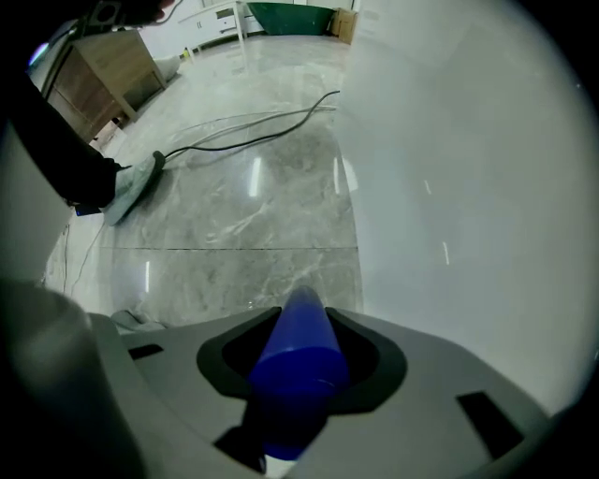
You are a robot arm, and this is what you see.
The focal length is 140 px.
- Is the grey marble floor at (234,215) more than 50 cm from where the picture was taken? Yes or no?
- no
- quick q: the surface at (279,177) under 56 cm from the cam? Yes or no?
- yes
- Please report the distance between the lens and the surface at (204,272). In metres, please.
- 0.234 m
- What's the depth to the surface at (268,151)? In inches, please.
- 11.8 in
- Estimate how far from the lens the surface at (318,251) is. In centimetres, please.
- 25.2 cm
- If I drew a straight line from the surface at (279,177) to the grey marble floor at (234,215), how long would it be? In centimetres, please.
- 12.4 cm
